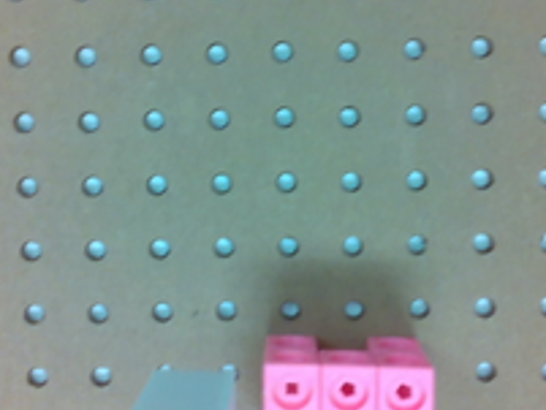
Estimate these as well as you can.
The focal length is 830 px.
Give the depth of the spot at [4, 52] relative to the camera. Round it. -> about 32 centimetres
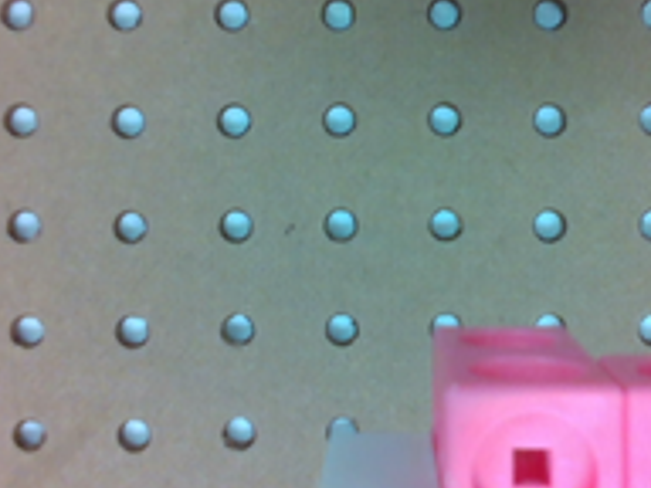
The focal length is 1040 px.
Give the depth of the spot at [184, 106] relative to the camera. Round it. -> about 25 centimetres
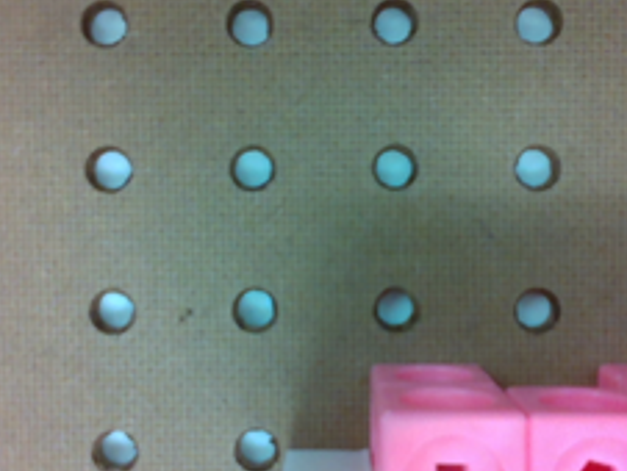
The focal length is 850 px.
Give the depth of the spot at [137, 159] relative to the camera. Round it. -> about 15 centimetres
